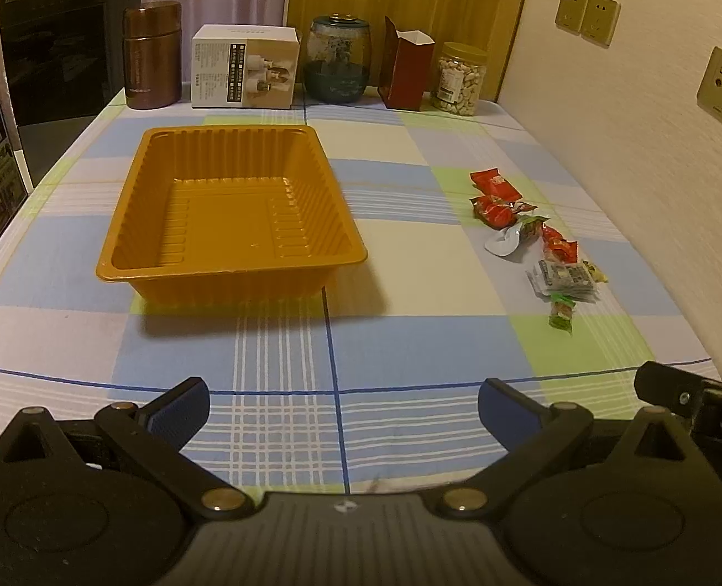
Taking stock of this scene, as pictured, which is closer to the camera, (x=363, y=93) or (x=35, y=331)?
(x=35, y=331)

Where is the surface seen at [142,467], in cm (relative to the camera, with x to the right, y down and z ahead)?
(-4.1, 3.4, 6.6)

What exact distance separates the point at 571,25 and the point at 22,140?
1.306m

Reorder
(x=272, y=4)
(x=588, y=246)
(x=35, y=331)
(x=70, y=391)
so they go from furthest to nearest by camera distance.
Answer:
(x=272, y=4) → (x=588, y=246) → (x=35, y=331) → (x=70, y=391)

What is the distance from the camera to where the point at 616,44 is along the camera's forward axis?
0.489 meters

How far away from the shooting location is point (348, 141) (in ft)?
1.988

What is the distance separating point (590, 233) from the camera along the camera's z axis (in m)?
0.526

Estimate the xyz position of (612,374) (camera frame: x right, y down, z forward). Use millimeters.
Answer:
(249, 81, 349)

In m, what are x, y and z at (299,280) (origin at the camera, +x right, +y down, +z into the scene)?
(-0.050, -0.010, 0.335)

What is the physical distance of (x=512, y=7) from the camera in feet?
2.318

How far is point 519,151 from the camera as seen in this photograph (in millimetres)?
689

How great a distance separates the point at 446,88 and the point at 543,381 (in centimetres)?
63.0

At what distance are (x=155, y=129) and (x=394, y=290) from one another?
343mm

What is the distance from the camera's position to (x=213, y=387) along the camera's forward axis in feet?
0.942

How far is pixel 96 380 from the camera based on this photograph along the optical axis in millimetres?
266

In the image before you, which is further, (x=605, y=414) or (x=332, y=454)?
(x=605, y=414)

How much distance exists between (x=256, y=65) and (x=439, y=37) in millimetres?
410

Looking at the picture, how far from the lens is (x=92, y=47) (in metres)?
0.660

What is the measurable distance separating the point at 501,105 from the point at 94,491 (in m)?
1.023

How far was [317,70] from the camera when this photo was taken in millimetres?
672

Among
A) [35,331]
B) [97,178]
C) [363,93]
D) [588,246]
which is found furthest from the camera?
[363,93]

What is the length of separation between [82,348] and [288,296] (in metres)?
0.186

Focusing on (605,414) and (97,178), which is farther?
(97,178)
